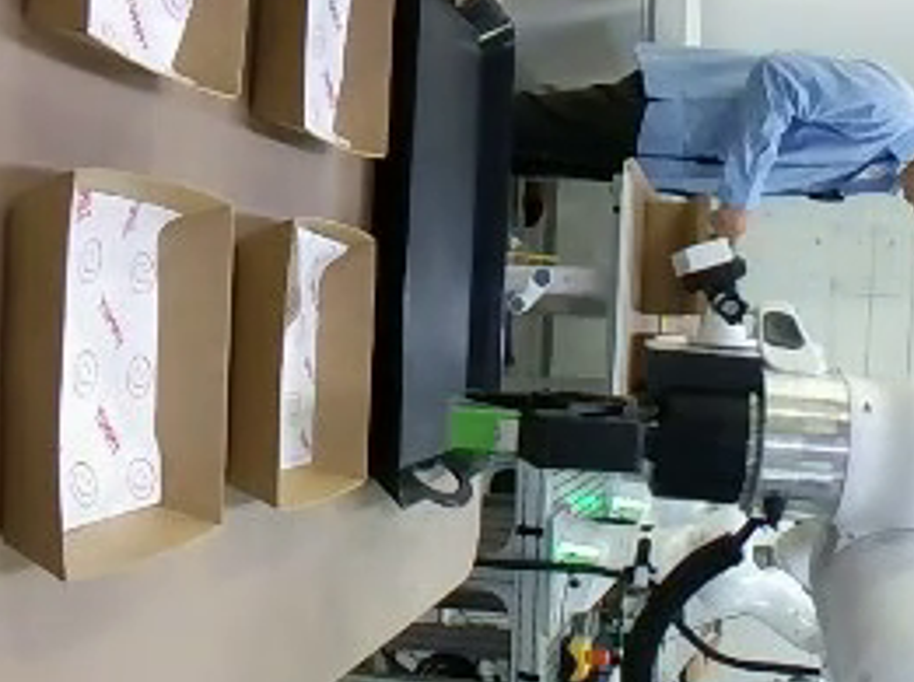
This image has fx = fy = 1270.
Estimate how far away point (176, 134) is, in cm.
55.9
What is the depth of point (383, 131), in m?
0.77
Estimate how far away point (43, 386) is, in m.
0.43
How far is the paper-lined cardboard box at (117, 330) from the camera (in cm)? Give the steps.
Physical size ~ 15.9 cm
Opposite edges: (108, 573), (123, 171)
Size in pixels = sqrt((123 - 108)**2 + (573 - 171)**2) = 402 px
Depth = focal length * physical size / size in pixels = 1270 * 15.9 / 402 = 50.2 cm
